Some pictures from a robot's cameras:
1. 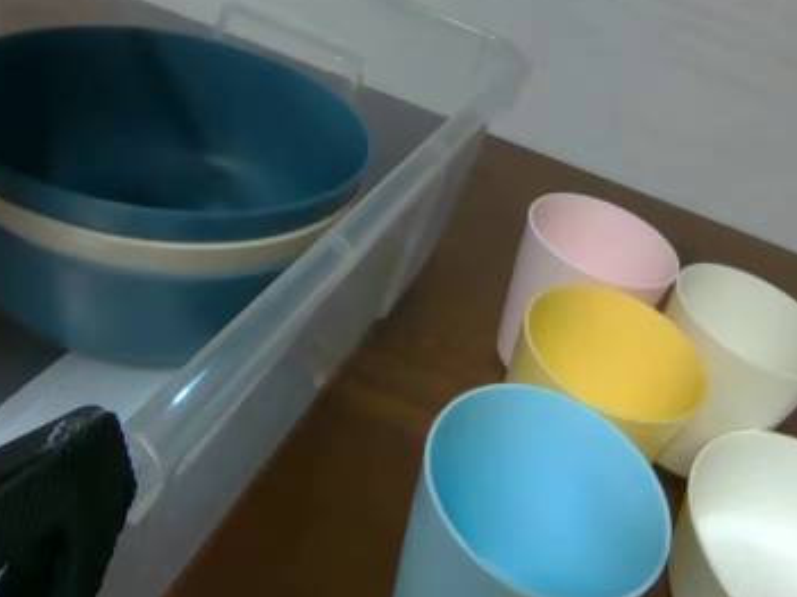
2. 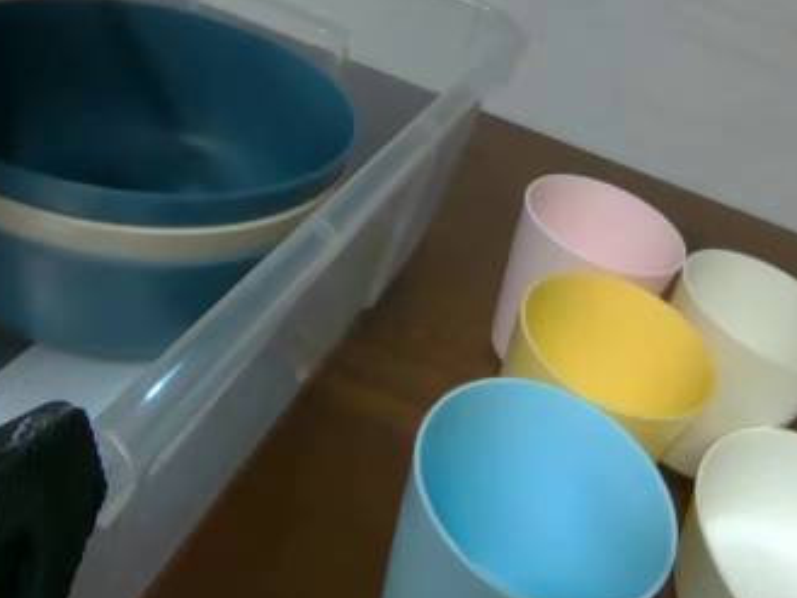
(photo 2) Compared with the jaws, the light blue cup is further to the right in the image.
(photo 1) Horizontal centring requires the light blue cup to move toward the left.
